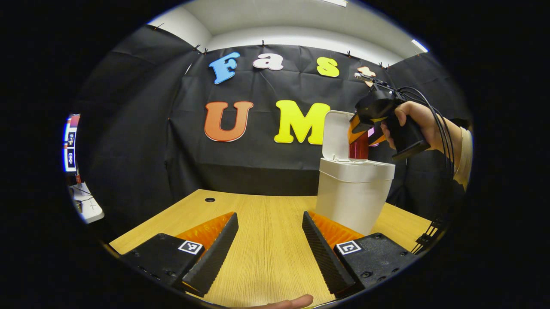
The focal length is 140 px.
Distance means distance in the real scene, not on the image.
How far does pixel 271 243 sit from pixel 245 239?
0.243ft

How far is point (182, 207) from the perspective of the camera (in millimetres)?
438

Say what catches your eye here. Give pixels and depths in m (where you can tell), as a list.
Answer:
- wooden desk [266, 253]: 0.265 m
- red pop can [359, 150]
- white garbage bin [354, 197]: 0.256 m

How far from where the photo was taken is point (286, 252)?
27.2cm

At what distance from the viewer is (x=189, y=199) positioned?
53.5 centimetres

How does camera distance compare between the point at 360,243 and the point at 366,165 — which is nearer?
the point at 360,243

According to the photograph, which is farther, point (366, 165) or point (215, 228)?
point (366, 165)

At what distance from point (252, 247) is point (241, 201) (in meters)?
0.335

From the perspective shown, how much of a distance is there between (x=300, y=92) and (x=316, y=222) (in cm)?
83.9

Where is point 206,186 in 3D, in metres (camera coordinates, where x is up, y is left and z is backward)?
(-0.185, 0.388, -0.724)

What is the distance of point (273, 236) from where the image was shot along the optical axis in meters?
0.348

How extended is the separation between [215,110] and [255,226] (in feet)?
2.334

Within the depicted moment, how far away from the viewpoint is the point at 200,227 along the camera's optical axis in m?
0.096

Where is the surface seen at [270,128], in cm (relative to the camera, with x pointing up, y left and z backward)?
(18.8, 1.7, -73.9)

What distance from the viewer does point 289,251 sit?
10.77 inches

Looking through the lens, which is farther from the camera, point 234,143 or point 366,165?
point 234,143

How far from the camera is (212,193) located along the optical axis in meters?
0.666

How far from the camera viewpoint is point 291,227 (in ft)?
1.325
